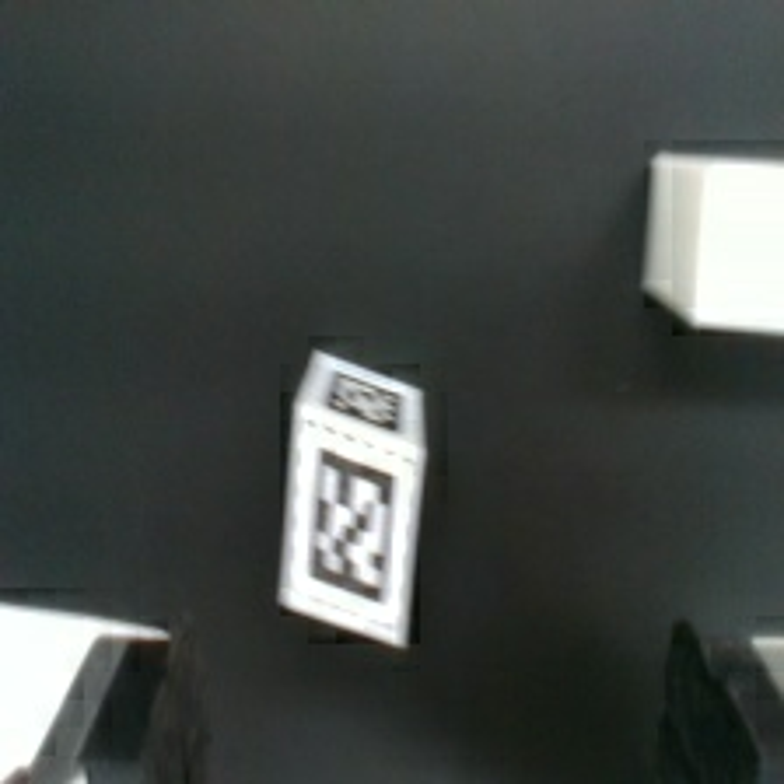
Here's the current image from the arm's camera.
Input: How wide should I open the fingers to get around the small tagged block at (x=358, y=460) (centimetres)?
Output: 3.2
